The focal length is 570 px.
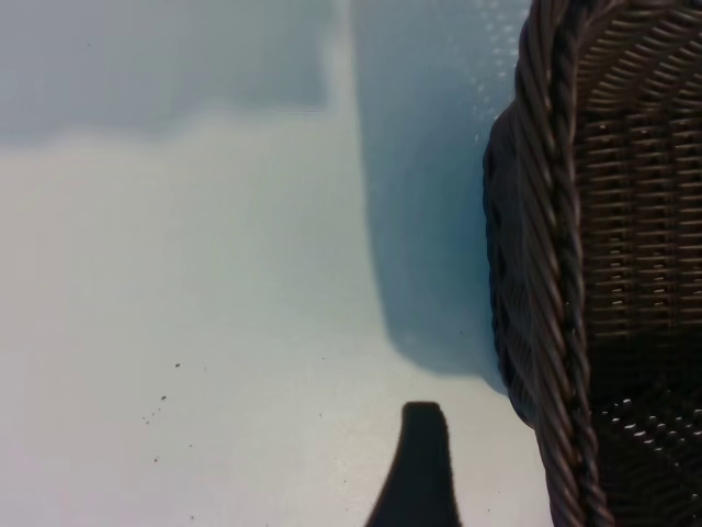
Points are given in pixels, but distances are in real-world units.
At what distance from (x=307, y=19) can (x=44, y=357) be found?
22.4cm

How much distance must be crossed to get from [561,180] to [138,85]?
0.710 ft

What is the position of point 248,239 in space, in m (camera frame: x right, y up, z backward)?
(-0.059, 0.005, -0.308)

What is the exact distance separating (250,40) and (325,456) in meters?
0.233

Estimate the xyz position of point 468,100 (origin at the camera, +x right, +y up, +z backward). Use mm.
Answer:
(63, 84, -323)

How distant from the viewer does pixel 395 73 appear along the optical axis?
1.032 feet

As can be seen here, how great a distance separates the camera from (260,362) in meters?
0.314

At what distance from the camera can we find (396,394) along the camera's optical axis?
1.080ft

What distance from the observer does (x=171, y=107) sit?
29.7cm

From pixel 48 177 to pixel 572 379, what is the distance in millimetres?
261

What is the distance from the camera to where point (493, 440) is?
34.4 cm

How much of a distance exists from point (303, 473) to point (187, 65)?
0.761 ft

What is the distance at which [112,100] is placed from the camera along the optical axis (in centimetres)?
29.2

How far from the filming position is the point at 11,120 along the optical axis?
0.932 ft

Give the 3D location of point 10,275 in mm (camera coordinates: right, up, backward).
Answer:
(-176, -13, -289)

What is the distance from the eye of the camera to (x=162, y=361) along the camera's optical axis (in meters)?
0.305

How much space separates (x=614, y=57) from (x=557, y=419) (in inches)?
6.93

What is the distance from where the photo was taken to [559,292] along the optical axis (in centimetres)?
19.9
